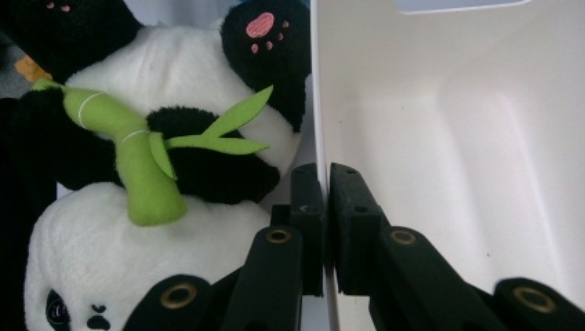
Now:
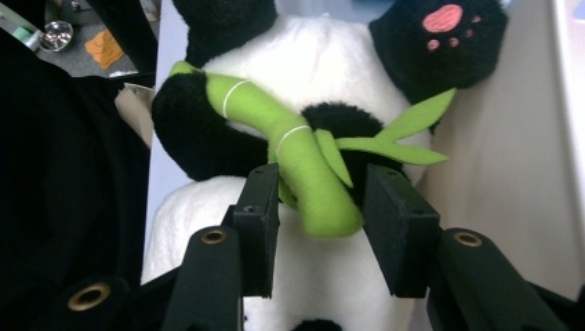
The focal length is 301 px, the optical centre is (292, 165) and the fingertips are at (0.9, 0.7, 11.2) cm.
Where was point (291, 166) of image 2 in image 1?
[122, 167]
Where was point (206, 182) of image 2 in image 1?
[78, 191]
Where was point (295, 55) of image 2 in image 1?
[147, 66]
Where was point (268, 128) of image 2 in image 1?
[115, 135]
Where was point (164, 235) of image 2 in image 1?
[36, 245]
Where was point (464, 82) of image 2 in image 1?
[287, 78]
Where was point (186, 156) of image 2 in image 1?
[55, 168]
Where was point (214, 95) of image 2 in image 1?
[70, 109]
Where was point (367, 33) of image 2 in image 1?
[220, 40]
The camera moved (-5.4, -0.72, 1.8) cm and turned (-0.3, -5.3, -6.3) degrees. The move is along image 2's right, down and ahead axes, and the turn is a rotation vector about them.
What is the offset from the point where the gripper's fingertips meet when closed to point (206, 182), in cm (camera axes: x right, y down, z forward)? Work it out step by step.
Same point in image 1: (78, 191)
Lens distortion: small
With the camera's turn undone = (78, 191) rotated by (0.3, 5.3, 6.3) degrees = (116, 167)
Disparity in x = 116 - 206 = -90 px
Pixels from centre = 116 - 292 = -176 px
Depth = (focal length * move right - pixels from centre * move ahead) / disparity = (301 * (-5.4) - (-176) * 1.8) / (-90) = (-1625.4 - (-316.8)) / (-90) = -1308.6 / (-90) = 14.5 cm
Right of the camera = (x - centre x) * depth / focal length = (206 - 292) * 14.5 / 301 = -4.1 cm
Down from the camera = (y - centre y) * depth / focal length = (182 - 165) * 14.5 / 301 = 0.8 cm
Offset = (right, down, depth) - fingertips = (-4.1, 0.8, 14.5) - (0.9, 0.7, 11.2) = (-5.0, 0.1, 3.3) cm
If I closed now, would that point be between the fingertips? no
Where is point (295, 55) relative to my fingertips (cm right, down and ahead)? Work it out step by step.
Same point in image 1: (147, 66)
Lens distortion: small
With the camera's turn undone = (147, 66) rotated by (0.3, 5.3, 6.3) degrees = (191, 55)
Disparity in x = 191 - 295 = -104 px
Pixels from centre = 191 - 292 = -101 px
Depth = (focal length * move right - pixels from centre * move ahead) / disparity = (301 * (-5.4) - (-101) * 1.8) / (-104) = (-1625.4 - (-181.8)) / (-104) = -1443.6 / (-104) = 13.9 cm
Right of the camera = (x - centre x) * depth / focal length = (295 - 292) * 13.9 / 301 = 0.1 cm
Down from the camera = (y - centre y) * depth / focal length = (55 - 165) * 13.9 / 301 = -5.1 cm
Offset = (right, down, depth) - fingertips = (0.1, -5.1, 13.9) - (0.9, 0.7, 11.2) = (-0.8, -5.8, 2.7) cm
If I closed now, would that point be between the fingertips? no
